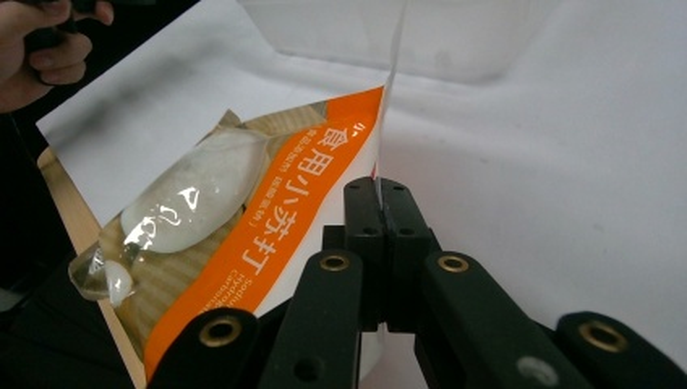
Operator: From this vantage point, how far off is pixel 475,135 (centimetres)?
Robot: 18
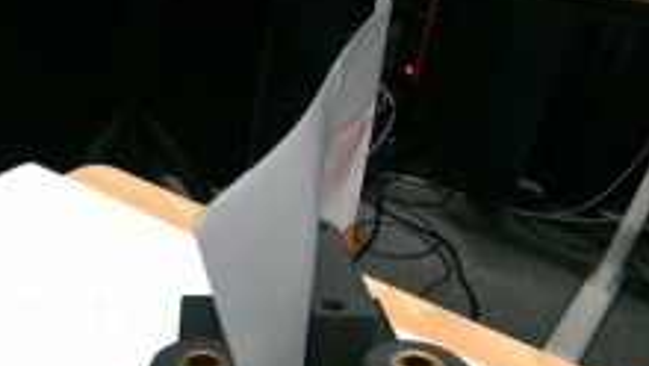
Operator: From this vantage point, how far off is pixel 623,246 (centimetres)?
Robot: 155
